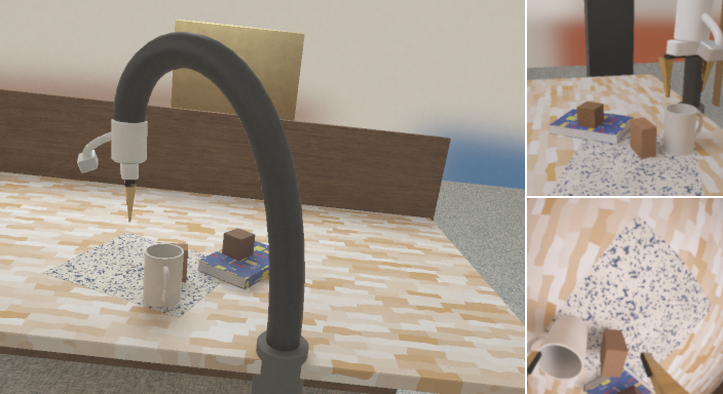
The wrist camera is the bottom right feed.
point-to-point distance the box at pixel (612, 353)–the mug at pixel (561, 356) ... 10 centimetres.
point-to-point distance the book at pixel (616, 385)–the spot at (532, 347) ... 23 centimetres.
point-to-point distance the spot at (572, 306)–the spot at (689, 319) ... 27 centimetres.
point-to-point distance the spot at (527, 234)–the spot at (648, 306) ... 28 centimetres.
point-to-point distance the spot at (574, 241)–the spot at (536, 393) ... 46 centimetres.
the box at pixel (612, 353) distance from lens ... 20 centimetres.
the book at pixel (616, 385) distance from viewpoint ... 29 centimetres.
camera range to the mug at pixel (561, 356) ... 22 centimetres.
